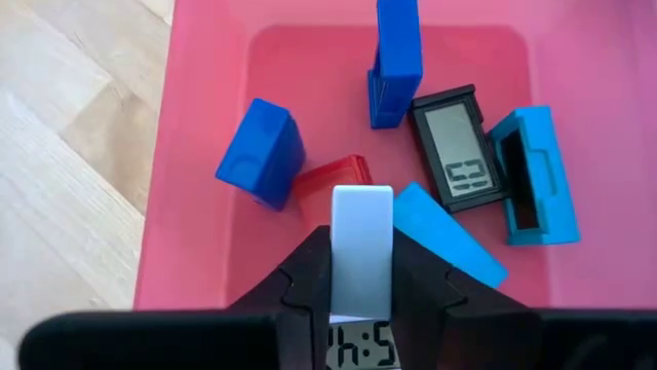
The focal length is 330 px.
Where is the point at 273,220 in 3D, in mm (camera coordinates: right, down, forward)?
(-29, 20, 182)

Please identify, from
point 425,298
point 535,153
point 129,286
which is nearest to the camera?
point 425,298

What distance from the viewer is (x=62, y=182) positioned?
0.19 metres

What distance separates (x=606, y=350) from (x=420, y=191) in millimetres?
124

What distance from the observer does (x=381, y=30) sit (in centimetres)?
13.1

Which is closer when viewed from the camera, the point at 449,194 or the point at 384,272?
the point at 384,272

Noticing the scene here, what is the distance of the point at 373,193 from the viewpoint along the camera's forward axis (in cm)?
8.8

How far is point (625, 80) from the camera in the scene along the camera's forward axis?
0.19 m

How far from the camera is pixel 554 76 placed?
18.9 centimetres

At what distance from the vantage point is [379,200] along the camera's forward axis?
0.289ft

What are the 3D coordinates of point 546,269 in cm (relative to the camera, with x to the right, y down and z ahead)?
(11.3, 4.4, 17.0)

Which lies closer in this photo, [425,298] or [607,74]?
[425,298]

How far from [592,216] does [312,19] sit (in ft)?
0.63

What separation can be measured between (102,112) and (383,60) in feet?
0.56

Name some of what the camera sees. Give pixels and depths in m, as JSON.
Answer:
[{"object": "display", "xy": [455, 146], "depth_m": 0.169}]

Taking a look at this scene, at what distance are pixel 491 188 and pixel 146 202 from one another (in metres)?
0.18

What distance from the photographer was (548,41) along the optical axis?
0.631 ft

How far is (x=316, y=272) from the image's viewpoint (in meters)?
0.07
